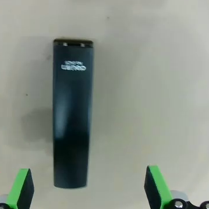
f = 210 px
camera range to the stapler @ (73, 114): 15 cm
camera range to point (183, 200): 10 cm
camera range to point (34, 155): 21 cm
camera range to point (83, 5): 16 cm
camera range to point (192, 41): 18 cm
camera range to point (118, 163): 23 cm
